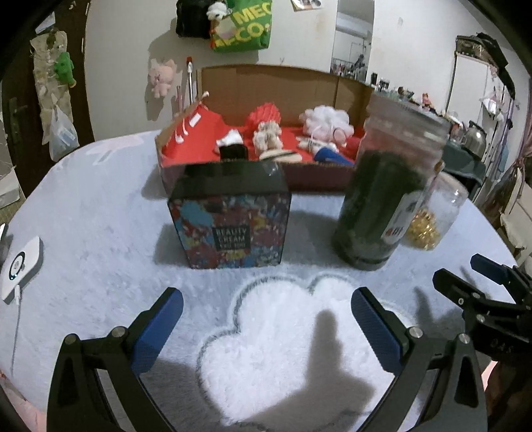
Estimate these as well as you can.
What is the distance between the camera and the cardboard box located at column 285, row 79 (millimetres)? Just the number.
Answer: 325
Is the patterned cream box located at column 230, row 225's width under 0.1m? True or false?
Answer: true
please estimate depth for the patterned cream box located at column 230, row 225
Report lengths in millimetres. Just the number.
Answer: 117
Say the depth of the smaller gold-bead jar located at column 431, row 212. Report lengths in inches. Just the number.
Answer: 6.0
